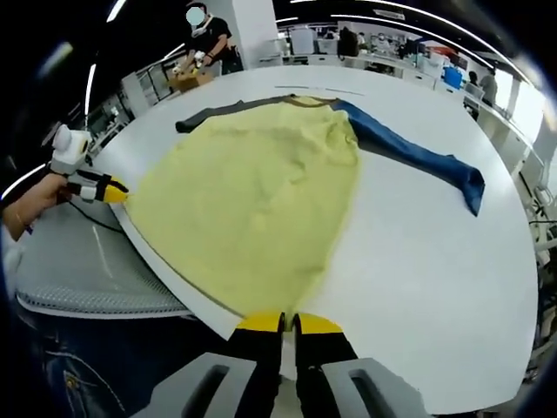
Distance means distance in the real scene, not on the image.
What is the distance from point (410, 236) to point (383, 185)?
6.3 centimetres

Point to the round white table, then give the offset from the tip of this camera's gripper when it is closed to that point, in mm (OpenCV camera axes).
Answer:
(418,261), offset (99, -25, -4)

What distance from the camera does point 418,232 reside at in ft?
0.443

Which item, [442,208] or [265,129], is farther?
[265,129]

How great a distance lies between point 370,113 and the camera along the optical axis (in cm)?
30.2

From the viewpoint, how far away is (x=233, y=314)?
0.132 meters

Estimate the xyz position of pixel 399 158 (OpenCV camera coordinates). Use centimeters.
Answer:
(15.1, -9.1, 20.1)

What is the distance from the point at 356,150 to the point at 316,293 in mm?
180

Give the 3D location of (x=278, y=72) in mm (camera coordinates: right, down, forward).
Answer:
(-40, -738, 661)

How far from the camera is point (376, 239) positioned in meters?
0.142

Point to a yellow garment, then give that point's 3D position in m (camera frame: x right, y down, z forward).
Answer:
(252, 192), at (-0.036, -0.036, 0.193)

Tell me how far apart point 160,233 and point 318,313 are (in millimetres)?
199

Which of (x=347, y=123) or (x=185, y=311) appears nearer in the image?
(x=185, y=311)

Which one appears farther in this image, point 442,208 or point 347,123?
point 347,123

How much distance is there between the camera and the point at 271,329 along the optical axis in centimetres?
8.3

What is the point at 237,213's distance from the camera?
0.181 metres

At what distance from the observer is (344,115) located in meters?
0.225

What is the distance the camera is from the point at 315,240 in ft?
0.501

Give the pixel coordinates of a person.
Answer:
(207,39)

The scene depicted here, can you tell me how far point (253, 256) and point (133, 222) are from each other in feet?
0.727
